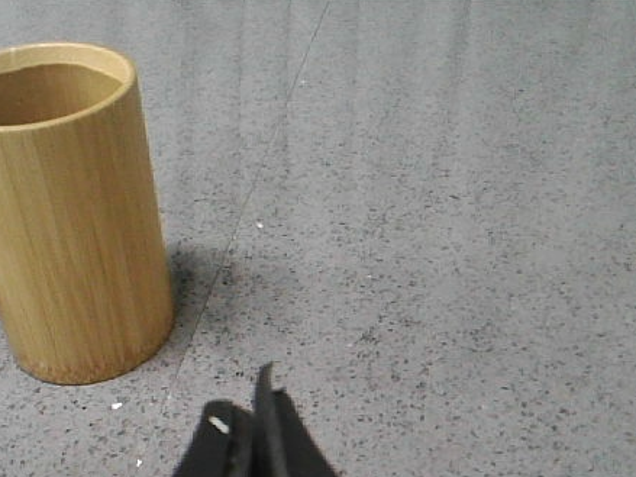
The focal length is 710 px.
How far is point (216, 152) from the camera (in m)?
0.492
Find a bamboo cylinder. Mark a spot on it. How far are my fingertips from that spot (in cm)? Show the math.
Where the fingertips would meet: pixel (254, 453), depth ≈ 11.7 cm
Bamboo cylinder: pixel (68, 234), depth ≈ 27.8 cm
Ahead = object depth − fingertip depth = 27.8 − 11.7 = 16.1 cm
Right of the fingertips ≈ -6.8 cm
Down from the fingertips ≈ -4.1 cm
Total distance = √(ahead² + right² + down²) = √(16.1² + (-6.8)² + (-4.1)²) = 18.0 cm
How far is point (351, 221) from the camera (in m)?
0.414
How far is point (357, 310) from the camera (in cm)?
35.2
